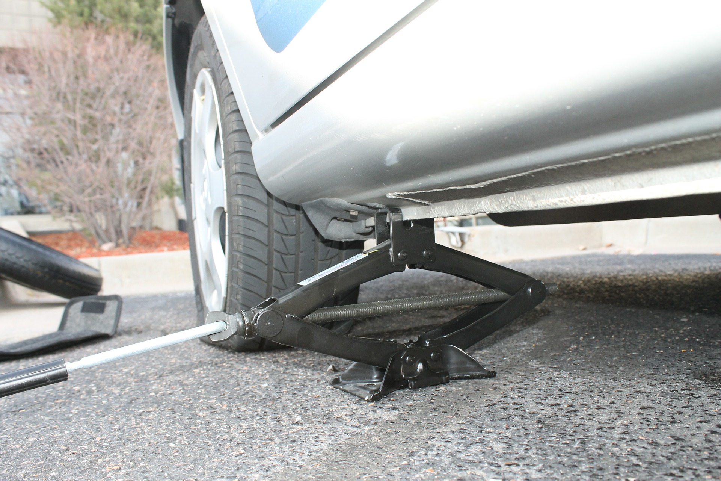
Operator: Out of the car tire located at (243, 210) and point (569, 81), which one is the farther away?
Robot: the car tire located at (243, 210)
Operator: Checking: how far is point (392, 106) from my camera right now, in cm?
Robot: 78.5 cm
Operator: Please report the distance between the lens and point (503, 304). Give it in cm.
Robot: 116.3 cm
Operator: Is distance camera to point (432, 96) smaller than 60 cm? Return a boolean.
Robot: false
